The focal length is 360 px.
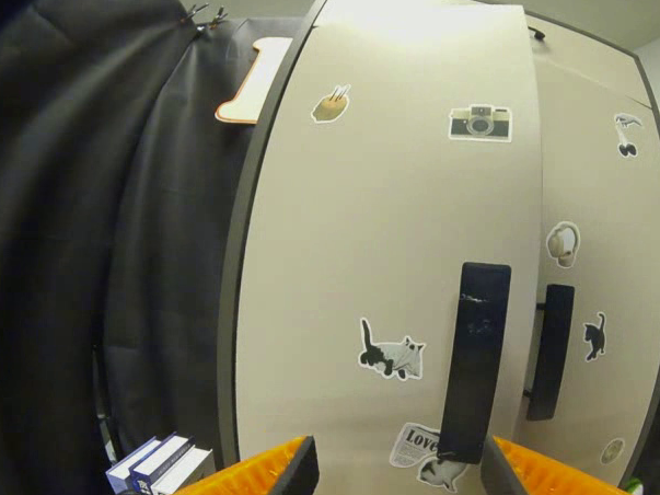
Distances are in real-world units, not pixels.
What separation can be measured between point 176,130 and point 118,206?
22.7 cm

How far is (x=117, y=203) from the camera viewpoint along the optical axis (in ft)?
2.123

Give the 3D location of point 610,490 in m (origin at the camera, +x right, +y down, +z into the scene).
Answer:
(0.084, 0.087, 0.057)

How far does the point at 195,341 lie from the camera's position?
25.97 inches

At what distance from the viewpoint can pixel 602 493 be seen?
57 mm

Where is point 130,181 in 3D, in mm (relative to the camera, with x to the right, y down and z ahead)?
(-444, -174, 669)

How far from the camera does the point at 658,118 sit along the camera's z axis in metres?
0.282

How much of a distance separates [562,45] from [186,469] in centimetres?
90.0

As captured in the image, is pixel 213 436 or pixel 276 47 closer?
pixel 213 436

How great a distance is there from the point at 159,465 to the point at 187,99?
83.6 centimetres

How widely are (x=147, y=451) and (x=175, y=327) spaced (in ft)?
0.966

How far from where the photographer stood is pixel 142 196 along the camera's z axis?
676 millimetres

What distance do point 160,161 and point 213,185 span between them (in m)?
0.154

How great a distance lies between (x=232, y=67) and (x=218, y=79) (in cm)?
4.9

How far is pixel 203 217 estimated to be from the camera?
0.698 m

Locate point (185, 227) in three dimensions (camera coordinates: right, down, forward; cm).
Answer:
(-30.5, -5.4, 69.1)

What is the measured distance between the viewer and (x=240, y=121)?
688 millimetres

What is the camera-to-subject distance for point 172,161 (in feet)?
2.315

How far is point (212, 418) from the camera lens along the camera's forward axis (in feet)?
2.078
